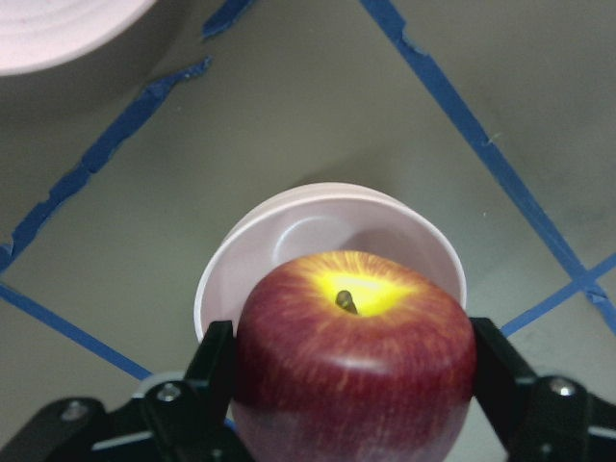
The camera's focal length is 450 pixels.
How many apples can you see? Just one.
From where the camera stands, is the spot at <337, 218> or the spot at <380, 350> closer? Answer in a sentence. Looking at the spot at <337, 218> and the spot at <380, 350>, the camera sits closer to the spot at <380, 350>.
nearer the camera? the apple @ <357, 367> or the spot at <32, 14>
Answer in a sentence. Between the apple @ <357, 367> and the spot at <32, 14>, the lens is nearest to the apple @ <357, 367>.
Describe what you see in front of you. A red apple with a yellow patch around its stem is between black gripper fingers, above a pale pink bowl. The surface below is greyish and marked with strips of blue tape. Part of another pale pink, round-edged object shows in the top left corner.
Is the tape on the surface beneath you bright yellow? No, the tape on the surface is blue.
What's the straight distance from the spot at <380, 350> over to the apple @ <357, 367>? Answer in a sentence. Between the spot at <380, 350> and the apple @ <357, 367>, the distance is 8 millimetres.
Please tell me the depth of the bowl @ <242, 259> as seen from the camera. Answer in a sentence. The bowl @ <242, 259> is at a depth of 218 millimetres.
